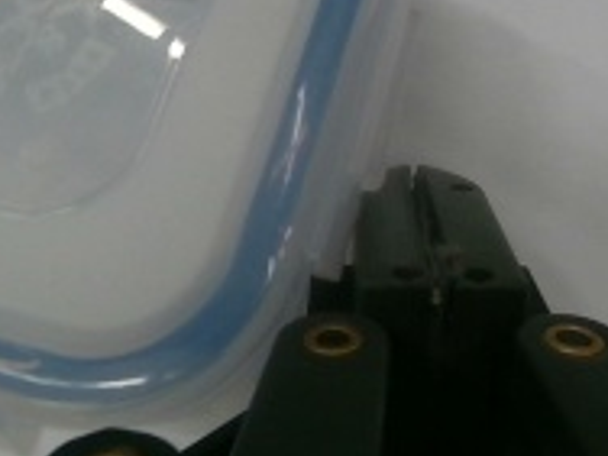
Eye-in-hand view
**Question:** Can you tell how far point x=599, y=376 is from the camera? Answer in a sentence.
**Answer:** Point x=599, y=376 sits about 0.065 m away.

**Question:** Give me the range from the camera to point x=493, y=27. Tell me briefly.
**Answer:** About 0.140 m from the camera.

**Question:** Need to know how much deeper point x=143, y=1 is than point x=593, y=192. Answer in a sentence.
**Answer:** The gap is 0.021 m.

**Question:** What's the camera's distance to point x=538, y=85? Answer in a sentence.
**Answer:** Its depth is about 0.133 m.

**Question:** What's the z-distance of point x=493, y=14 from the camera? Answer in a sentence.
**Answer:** The camera is 0.142 m from point x=493, y=14.

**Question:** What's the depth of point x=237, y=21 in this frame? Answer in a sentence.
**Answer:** It's 0.138 m away.

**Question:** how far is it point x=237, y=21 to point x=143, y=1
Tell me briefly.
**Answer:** Around 0.021 m.

